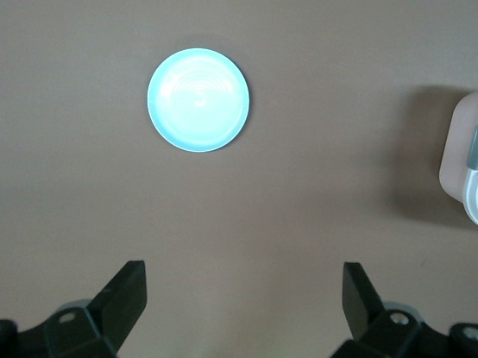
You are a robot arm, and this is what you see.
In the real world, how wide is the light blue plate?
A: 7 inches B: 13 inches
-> A
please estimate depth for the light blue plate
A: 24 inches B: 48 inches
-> A
